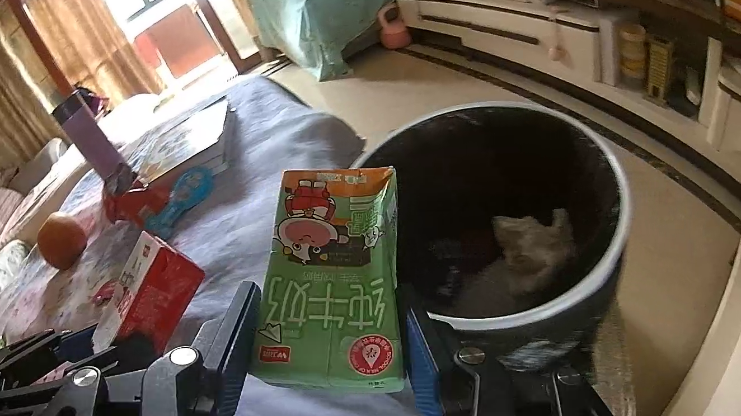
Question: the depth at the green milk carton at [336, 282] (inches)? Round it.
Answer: 4 inches.

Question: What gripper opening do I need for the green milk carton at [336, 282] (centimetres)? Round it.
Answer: 4 centimetres.

